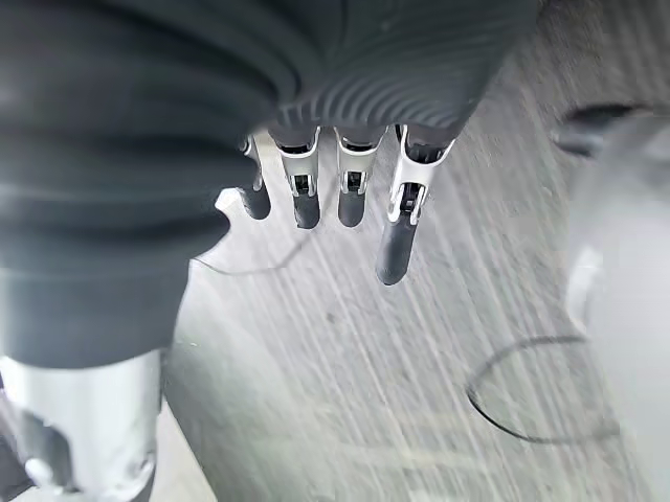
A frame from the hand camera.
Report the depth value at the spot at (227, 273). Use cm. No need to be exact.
That's 110 cm.
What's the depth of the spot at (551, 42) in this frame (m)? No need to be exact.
The depth is 0.46 m.
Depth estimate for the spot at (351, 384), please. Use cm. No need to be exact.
I'd estimate 95 cm.
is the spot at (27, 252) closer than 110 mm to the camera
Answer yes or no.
yes
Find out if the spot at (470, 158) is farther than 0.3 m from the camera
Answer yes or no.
yes
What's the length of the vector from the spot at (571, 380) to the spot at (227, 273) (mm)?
About 938 mm, straight-line.
